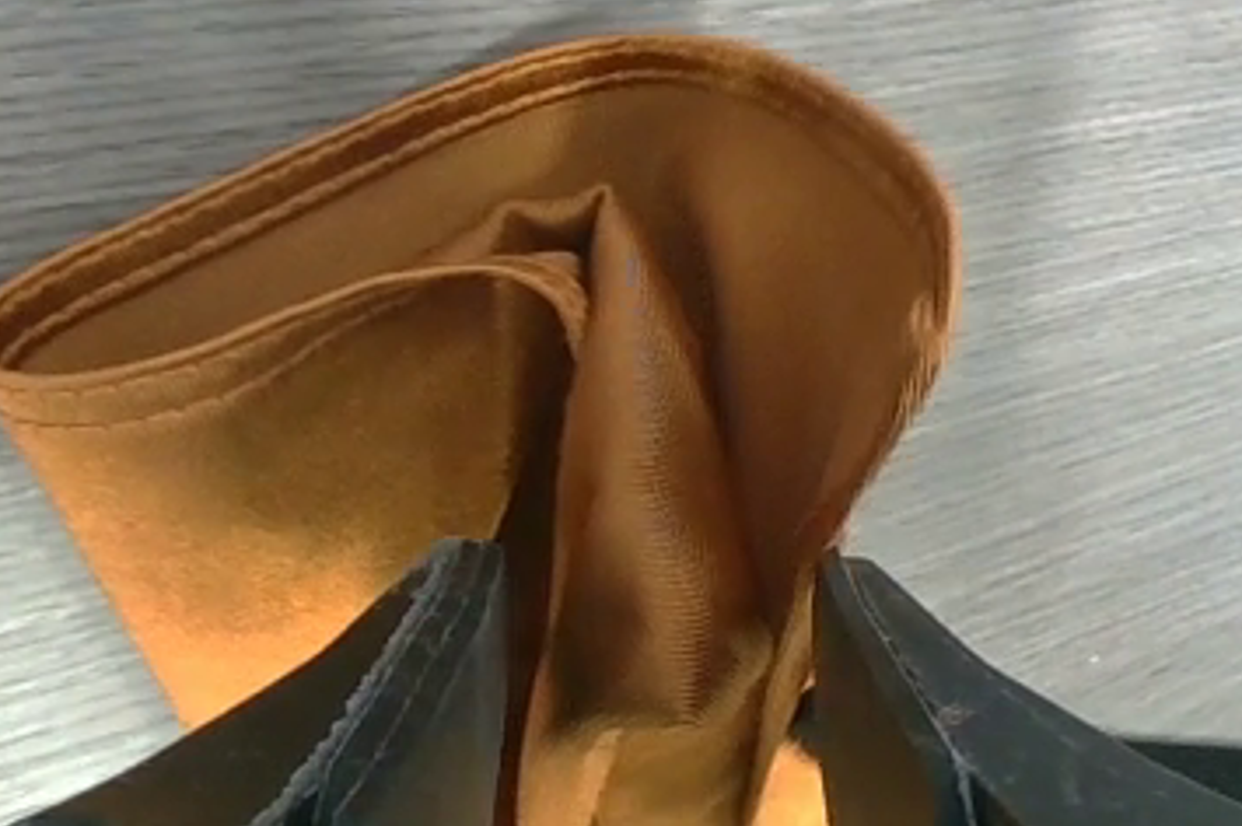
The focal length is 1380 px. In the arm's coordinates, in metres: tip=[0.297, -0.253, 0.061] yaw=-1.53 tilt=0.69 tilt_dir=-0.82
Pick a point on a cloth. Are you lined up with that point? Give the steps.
Cloth: pixel (593, 309)
Where the gripper would land if lowered straight down: (592, 519)
Error right in the picture ≈ 0.005 m
Error up in the picture ≈ 0.022 m
Picture right, in the arm's axes = (cos(yaw), sin(yaw)) = (cos(-1.53), sin(-1.53)) = (0.041, -0.999)
Picture up, in the arm's axes = (-sin(yaw), cos(yaw)) = (0.999, 0.041)
Move = error right · picture right + error up · picture up = 0.005 · (0.041, -0.999) + 0.022 · (0.999, 0.041) = (0.022, -0.004) m
Goal = tip + move = (0.297, -0.253) + (0.022, -0.004) = (0.319, -0.257) m
Distance to move = √(0.022² + (-0.004)²) = 0.022 m
Lined up (within 0.02 m)? 0.022 ≥ 0.02, so no
